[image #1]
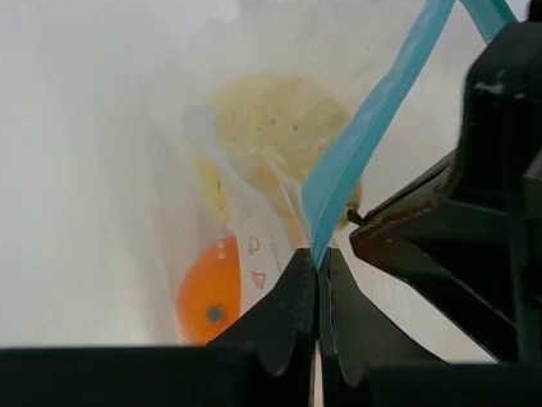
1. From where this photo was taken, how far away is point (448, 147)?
~33.4 centimeters
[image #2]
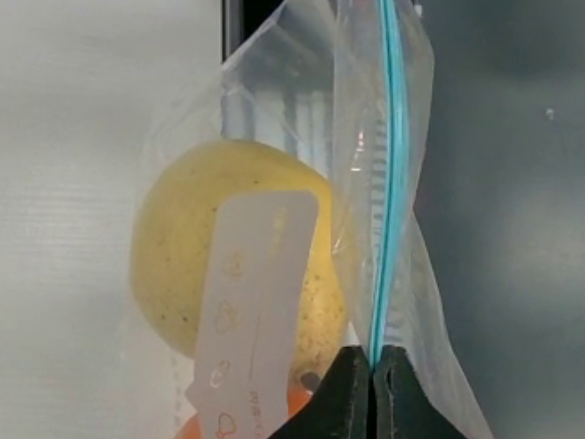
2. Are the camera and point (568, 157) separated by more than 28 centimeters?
yes
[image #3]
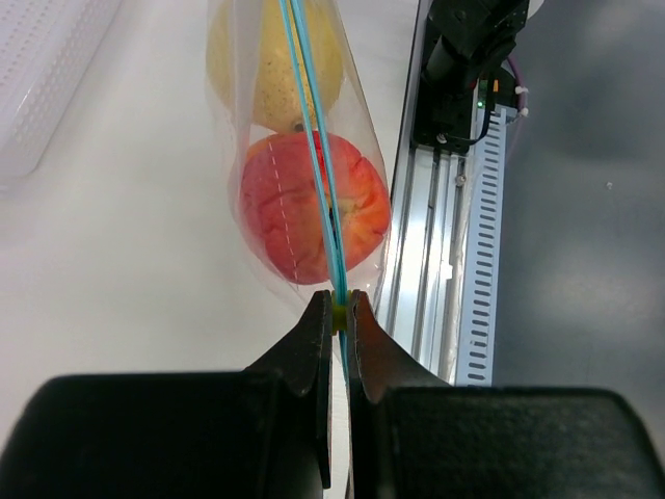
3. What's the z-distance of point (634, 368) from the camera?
~43.9 centimeters
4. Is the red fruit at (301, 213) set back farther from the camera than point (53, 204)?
no
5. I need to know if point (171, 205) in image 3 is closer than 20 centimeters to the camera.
no
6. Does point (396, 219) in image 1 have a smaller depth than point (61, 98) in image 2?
yes
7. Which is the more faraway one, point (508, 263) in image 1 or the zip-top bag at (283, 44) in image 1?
the zip-top bag at (283, 44) in image 1
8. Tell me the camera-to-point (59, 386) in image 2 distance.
~40.6 centimeters
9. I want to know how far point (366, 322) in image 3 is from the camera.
~10.9 centimeters
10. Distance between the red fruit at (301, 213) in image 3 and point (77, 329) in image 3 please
~31.9 centimeters
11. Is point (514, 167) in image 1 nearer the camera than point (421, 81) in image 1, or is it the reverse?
point (514, 167) in image 1
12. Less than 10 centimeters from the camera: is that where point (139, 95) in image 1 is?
no
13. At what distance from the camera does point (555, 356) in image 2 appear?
~49.8 centimeters
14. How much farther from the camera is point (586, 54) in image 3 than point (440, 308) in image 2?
7.3 centimeters
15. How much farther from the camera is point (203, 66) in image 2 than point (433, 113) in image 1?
15.7 centimeters
